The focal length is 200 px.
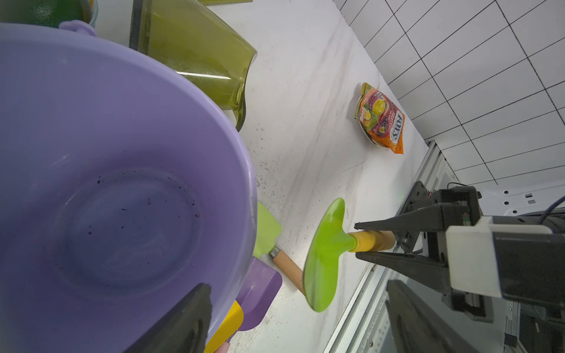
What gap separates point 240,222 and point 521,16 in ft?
2.238

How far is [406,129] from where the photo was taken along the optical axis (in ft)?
2.022

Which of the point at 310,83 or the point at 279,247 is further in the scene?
the point at 310,83

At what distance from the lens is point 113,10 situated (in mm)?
292

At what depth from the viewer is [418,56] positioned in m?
0.563

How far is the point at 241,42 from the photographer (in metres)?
0.290

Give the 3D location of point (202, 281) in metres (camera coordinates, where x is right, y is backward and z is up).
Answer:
(-0.087, -0.193, -0.095)

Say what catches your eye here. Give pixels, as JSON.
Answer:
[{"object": "trowel blade", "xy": [324, 253]}]

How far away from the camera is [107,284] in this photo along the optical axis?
0.216m

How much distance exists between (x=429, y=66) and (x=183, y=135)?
0.666m

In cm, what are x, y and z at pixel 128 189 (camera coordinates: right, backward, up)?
(-20.7, -25.0, -1.4)

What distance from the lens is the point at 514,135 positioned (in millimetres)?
531

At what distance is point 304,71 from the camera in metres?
0.458

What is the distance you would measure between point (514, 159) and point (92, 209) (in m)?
0.924

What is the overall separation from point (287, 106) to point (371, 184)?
262 millimetres

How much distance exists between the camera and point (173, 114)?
6.53 inches

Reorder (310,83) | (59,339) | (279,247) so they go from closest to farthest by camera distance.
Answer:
(59,339)
(279,247)
(310,83)

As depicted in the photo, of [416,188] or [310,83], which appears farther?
[416,188]
